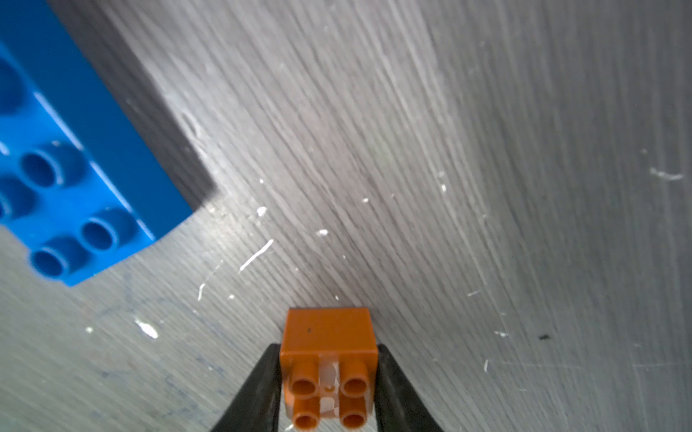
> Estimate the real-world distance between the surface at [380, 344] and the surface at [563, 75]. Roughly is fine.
10 centimetres
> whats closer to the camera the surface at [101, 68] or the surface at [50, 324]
the surface at [101, 68]
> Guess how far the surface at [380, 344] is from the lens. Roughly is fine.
9 centimetres
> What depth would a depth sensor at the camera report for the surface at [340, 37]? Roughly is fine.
6 centimetres
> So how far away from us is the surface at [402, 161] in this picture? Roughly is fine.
7 centimetres
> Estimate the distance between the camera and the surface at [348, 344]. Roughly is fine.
8 centimetres
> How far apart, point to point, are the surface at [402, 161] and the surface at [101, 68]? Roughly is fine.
9 centimetres
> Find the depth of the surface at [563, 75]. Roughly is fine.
7 centimetres
